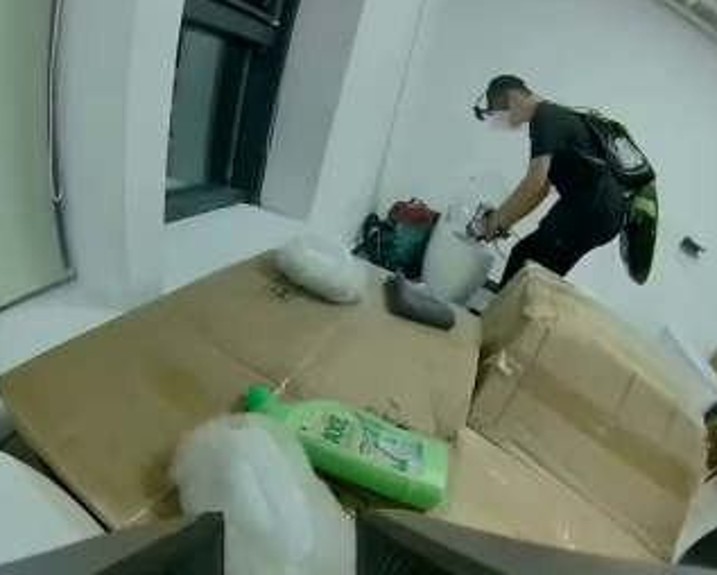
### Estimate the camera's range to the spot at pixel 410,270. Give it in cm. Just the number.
249.9

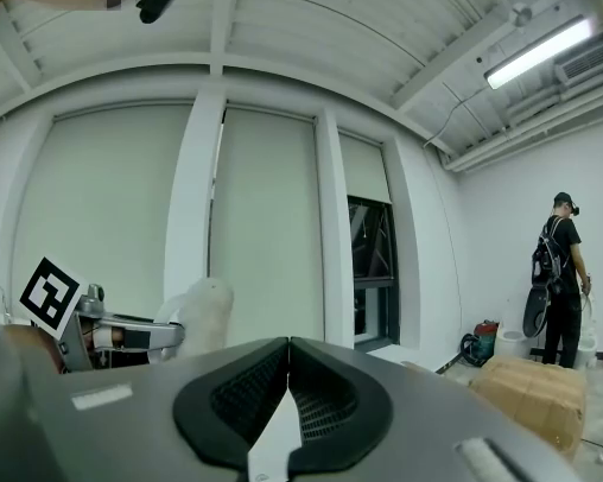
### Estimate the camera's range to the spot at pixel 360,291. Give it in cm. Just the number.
181.0

